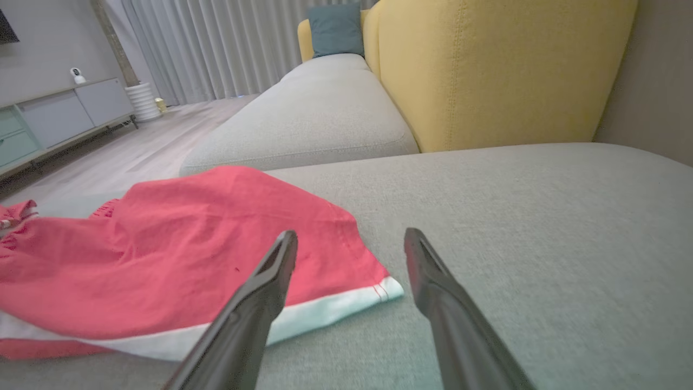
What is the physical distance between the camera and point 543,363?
5.39 inches

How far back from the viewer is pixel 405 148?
0.571 metres

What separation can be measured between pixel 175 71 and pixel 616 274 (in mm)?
4312

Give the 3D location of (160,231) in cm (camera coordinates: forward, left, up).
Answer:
(19.0, 13.4, -1.0)

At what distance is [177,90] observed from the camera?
3401mm

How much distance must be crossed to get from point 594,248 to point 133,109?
360.0 centimetres

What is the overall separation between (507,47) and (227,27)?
3.675 metres

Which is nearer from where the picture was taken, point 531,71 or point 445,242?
point 445,242

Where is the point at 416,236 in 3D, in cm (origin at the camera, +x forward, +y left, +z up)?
(10.1, -2.6, -0.8)

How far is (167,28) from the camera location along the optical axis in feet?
9.913

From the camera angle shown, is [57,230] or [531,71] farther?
[531,71]

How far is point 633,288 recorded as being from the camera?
163mm

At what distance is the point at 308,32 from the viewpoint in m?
2.378

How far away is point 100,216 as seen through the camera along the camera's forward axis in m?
0.228

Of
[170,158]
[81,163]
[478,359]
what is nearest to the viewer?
[478,359]

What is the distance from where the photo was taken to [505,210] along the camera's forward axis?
9.41 inches

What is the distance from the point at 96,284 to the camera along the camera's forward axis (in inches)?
6.74

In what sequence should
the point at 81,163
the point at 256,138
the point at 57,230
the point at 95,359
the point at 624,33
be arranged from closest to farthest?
the point at 95,359 → the point at 57,230 → the point at 624,33 → the point at 256,138 → the point at 81,163

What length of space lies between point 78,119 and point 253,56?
6.417 ft

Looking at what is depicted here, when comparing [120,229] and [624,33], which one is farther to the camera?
[624,33]

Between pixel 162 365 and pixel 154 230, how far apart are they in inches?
3.57

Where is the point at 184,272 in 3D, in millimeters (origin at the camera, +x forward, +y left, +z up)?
(166, 102, -35)

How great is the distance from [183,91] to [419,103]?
389.0 centimetres
